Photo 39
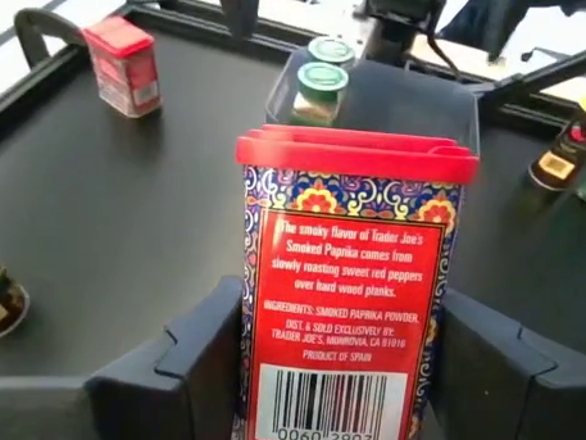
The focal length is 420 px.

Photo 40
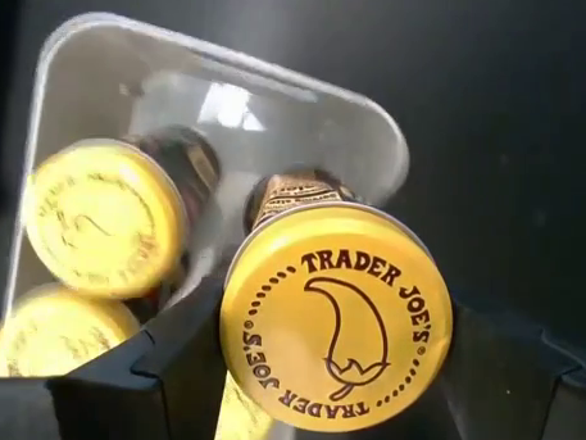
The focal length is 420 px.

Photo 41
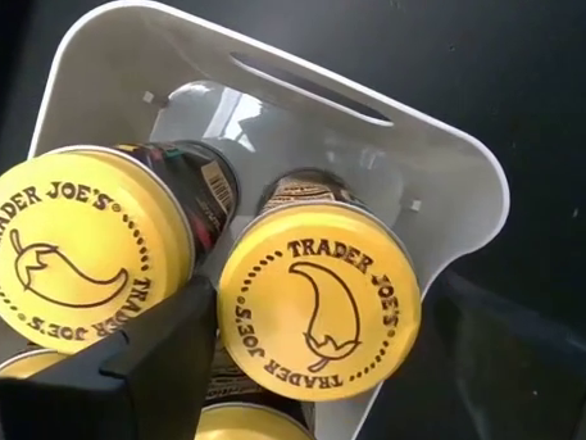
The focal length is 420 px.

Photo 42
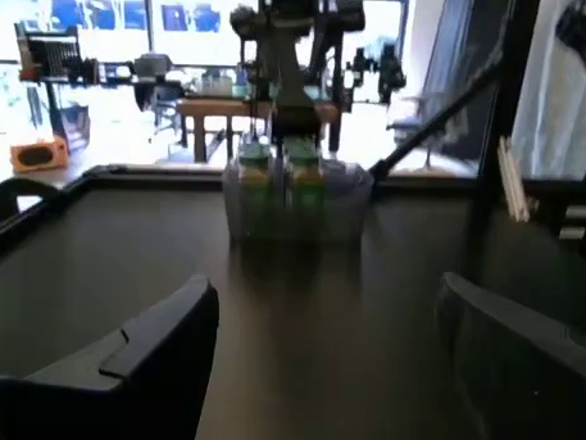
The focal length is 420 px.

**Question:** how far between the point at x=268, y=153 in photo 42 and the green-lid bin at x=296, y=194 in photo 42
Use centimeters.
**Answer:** about 7.0 centimetres

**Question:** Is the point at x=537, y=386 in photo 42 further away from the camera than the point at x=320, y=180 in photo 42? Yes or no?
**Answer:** no

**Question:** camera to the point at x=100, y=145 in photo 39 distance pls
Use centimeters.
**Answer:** about 50.9 centimetres

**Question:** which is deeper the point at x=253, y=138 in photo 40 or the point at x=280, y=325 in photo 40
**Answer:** the point at x=253, y=138 in photo 40

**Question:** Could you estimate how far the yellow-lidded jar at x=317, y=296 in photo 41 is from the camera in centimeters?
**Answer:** about 9.1 centimetres

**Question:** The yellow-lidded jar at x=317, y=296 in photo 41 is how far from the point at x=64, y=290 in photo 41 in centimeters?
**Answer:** about 5.7 centimetres

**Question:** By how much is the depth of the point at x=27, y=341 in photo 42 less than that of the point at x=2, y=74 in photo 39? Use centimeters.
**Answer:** 140.0 centimetres

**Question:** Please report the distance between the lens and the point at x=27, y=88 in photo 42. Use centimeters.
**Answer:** about 358.5 centimetres

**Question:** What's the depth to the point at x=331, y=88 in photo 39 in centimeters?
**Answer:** about 40.0 centimetres

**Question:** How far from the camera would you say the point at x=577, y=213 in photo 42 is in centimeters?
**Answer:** about 84.4 centimetres

